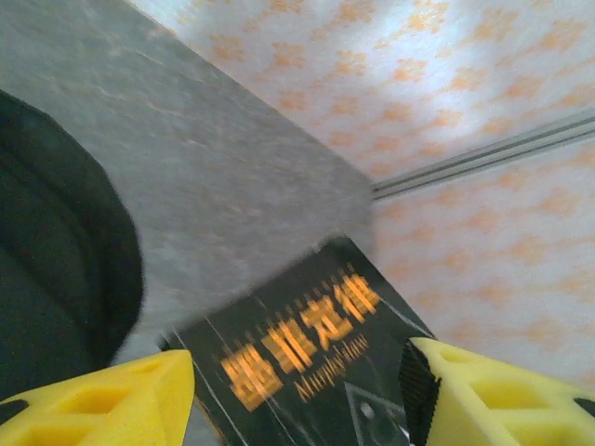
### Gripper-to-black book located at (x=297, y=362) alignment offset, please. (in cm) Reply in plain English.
You'd go 0.0 cm to the right and 9.9 cm down.

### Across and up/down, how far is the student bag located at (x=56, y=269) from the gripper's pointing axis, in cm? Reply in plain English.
To center the student bag located at (x=56, y=269) on the tool axis, the gripper moves 19.1 cm to the left and 8.5 cm down.

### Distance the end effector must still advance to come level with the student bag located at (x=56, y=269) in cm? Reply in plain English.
Close to 17.0 cm.

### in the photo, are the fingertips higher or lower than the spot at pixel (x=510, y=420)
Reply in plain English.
In the photo, the fingertips appear higher than the spot at pixel (x=510, y=420).

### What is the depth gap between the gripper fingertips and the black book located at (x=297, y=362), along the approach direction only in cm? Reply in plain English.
Approximately 9.2 cm.

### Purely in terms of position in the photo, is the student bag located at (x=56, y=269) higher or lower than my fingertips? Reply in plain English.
The student bag located at (x=56, y=269) is higher in the photo.

